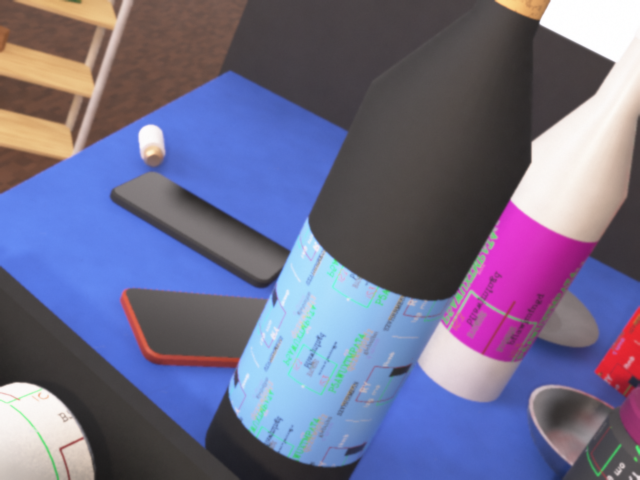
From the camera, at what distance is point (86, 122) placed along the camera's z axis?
2.036 meters

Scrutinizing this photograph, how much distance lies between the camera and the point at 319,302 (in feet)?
1.554

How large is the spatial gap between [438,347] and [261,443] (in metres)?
0.237

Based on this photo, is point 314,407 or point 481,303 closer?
point 314,407

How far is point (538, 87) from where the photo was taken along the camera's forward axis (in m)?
1.042

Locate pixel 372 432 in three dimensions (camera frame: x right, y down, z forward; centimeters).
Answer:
(2.9, 10.6, 52.1)

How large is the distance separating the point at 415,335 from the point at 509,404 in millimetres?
282

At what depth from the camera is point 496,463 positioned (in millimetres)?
658

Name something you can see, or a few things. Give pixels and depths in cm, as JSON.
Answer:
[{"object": "plug", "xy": [152, 146], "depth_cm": 81.8}]

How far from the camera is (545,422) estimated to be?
714 millimetres

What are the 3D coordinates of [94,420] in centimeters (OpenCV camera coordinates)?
(-10.8, 8.6, 45.2)

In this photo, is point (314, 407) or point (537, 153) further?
point (537, 153)

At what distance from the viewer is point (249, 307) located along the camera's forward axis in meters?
0.682

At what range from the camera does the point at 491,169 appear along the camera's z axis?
0.433 m

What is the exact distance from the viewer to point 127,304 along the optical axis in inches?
24.61

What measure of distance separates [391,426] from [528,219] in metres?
0.171

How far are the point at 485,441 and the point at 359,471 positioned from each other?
0.128 m

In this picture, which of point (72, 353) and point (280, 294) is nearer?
point (72, 353)
